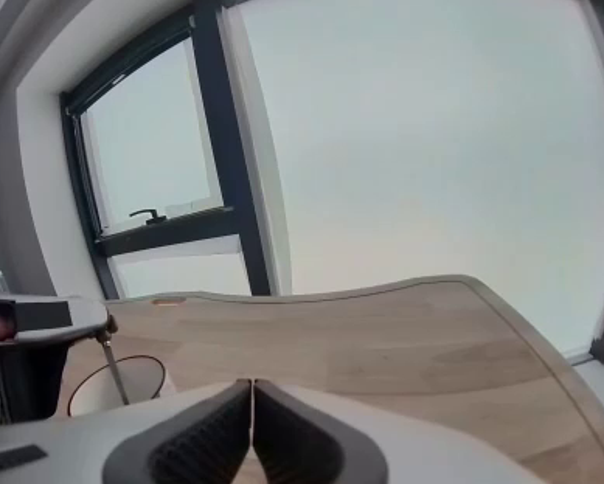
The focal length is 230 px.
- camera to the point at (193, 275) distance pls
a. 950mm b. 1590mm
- a
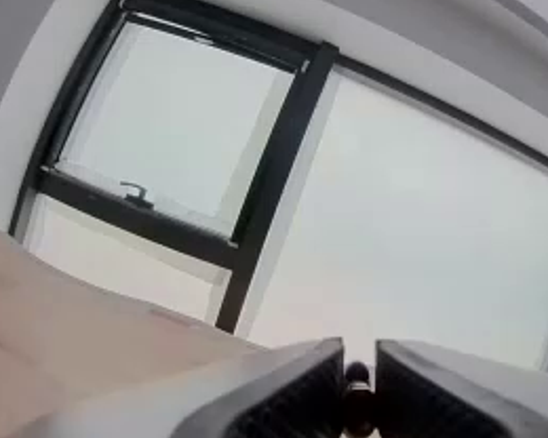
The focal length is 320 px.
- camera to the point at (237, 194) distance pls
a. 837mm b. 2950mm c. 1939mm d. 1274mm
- d
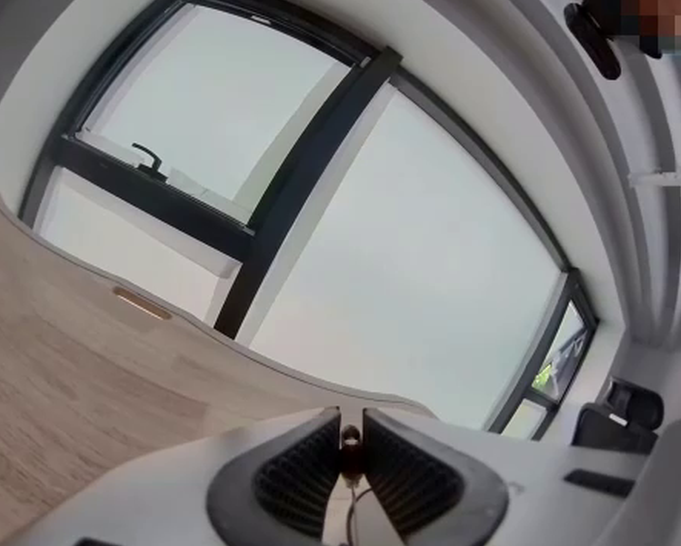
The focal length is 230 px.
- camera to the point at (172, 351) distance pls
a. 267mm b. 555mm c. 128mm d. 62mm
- a
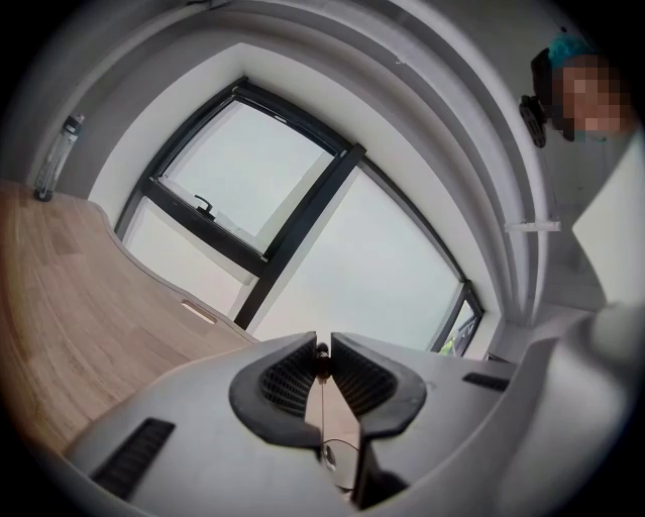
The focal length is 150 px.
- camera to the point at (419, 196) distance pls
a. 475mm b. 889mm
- b
